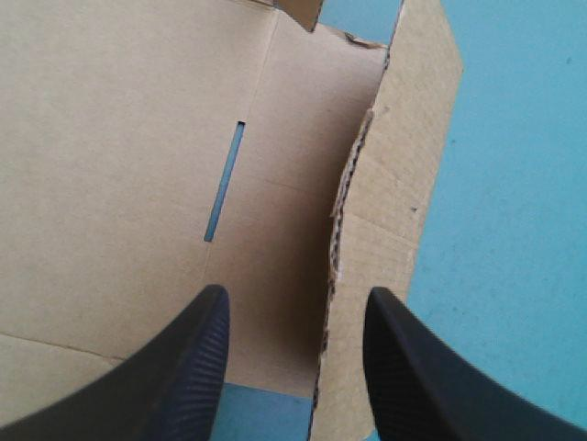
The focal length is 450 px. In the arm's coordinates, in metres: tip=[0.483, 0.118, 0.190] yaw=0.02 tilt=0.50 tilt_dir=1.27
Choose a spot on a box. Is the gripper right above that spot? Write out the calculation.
Box: pixel (184, 152)
Going straight down, the gripper lands at: (259, 286)
Offset right in the picture ≈ -0.038 m
Offset up in the picture ≈ 0.063 m
Picture right, in the arm's axes = (cos(yaw), sin(yaw)) = (cos(0.02), sin(0.02)) = (1.000, 0.020)
Picture up, in the arm's axes = (-sin(yaw), cos(yaw)) = (-0.020, 1.000)
Move = offset right × picture right + offset up × picture up = -0.038 × (1.000, 0.020) + 0.063 × (-0.020, 1.000) = (-0.039, 0.062) m
Target = tip + move = (0.483, 0.118) + (-0.039, 0.062) = (0.444, 0.180) m
Distance to move = √((-0.039)² + 0.062²) = 0.073 m
Lined up (within 0.02 m)? 0.073 ≥ 0.02, so no
